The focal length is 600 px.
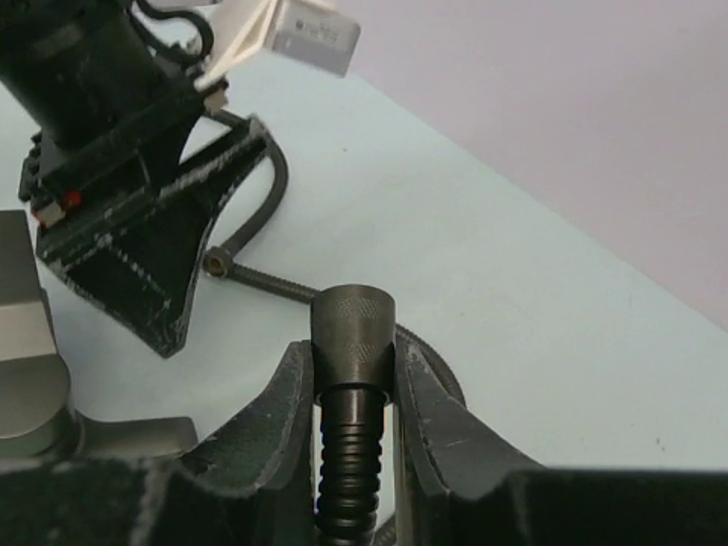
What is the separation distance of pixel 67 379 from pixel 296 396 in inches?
8.70

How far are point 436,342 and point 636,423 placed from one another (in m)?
0.17

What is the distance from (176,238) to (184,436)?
14.1cm

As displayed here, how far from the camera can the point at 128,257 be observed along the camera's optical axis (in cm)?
24.6

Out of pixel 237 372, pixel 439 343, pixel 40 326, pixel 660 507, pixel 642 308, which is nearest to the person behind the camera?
pixel 660 507

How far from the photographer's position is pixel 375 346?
13.4 centimetres

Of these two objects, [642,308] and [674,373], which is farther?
[642,308]

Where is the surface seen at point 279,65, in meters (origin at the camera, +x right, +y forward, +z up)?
(-0.108, 0.769, 0.266)

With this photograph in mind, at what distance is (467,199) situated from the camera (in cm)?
65.2

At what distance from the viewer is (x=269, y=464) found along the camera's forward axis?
76mm

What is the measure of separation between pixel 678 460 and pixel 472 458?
0.46 meters

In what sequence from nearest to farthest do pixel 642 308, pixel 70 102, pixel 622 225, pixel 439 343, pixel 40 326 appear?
pixel 70 102 < pixel 40 326 < pixel 439 343 < pixel 642 308 < pixel 622 225

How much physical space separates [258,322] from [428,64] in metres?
0.43

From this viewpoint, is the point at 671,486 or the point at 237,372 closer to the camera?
the point at 671,486

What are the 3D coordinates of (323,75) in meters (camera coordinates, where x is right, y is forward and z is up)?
(-0.052, 0.781, 0.258)

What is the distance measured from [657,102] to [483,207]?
0.20 metres

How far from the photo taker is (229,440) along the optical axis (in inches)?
3.30

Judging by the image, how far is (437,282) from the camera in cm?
53.8

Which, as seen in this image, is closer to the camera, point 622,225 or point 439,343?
point 439,343

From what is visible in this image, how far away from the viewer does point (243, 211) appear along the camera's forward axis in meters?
0.54

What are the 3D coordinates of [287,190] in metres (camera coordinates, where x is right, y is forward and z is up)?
(-0.075, 0.582, 0.080)

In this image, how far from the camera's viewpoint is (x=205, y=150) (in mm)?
238

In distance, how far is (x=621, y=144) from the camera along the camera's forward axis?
608mm
